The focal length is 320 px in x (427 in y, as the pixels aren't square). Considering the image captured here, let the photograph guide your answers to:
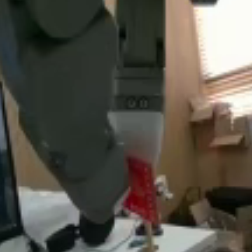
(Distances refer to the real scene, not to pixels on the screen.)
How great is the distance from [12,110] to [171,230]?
72.31 inches

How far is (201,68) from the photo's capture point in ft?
12.371

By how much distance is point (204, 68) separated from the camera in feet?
12.359

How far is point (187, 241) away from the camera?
82.3cm

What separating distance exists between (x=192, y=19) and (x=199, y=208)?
1.839m

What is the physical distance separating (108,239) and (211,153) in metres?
2.595

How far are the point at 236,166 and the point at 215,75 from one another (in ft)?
2.958

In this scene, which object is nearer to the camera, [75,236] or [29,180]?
[75,236]

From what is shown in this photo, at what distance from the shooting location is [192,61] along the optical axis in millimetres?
3691

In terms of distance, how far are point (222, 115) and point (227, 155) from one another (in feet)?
1.165

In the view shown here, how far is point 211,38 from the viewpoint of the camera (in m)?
3.690

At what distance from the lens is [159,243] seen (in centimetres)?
86.2

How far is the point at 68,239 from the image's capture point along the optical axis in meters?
0.987

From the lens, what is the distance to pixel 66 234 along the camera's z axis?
1.004m

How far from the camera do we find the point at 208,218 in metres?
2.729

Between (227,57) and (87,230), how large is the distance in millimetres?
2920

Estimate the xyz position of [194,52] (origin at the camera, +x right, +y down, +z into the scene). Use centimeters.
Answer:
(82.3, -66.3, 373.8)

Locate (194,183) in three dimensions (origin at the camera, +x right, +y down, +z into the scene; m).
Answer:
(0.768, 0.481, 3.512)

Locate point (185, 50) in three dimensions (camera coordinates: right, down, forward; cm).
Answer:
(69.1, -66.4, 364.2)
